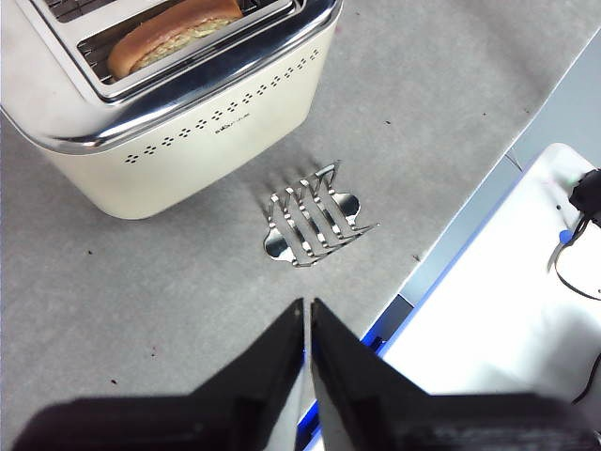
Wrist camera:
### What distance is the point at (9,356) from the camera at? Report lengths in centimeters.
The point at (9,356) sits about 38.0cm away.

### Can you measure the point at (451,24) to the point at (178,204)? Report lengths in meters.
~0.410m

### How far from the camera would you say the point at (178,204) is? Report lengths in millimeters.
Roughly 436mm.

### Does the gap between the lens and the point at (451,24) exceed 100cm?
No.

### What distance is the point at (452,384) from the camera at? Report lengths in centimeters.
The point at (452,384) sits about 43.2cm away.

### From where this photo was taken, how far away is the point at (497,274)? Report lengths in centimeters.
46.9cm.

